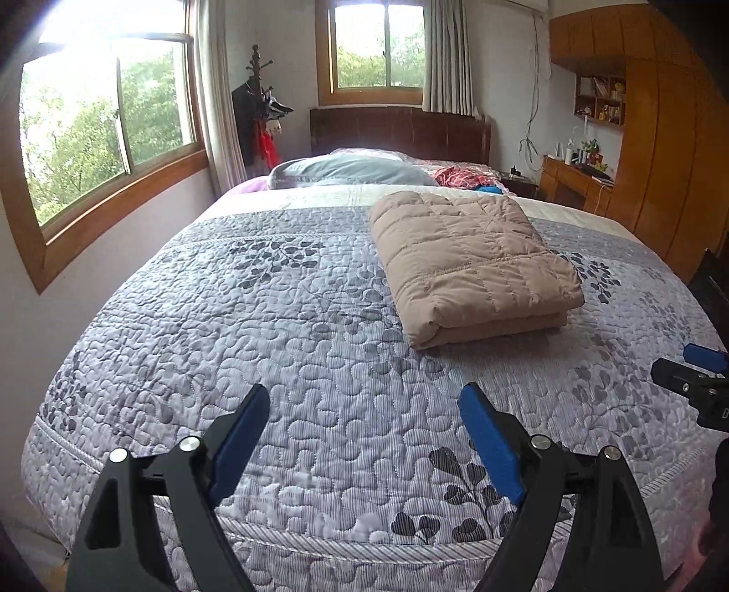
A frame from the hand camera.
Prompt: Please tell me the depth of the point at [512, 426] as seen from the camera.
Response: Approx. 8.3 centimeters.

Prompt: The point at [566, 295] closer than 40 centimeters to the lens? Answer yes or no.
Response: Yes.

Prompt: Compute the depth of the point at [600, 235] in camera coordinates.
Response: Approx. 53.3 centimeters.

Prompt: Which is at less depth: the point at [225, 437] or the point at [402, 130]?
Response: The point at [225, 437].

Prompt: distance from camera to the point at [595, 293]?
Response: Approx. 35.9 centimeters.

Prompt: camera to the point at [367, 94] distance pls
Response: Approx. 210.0 centimeters.

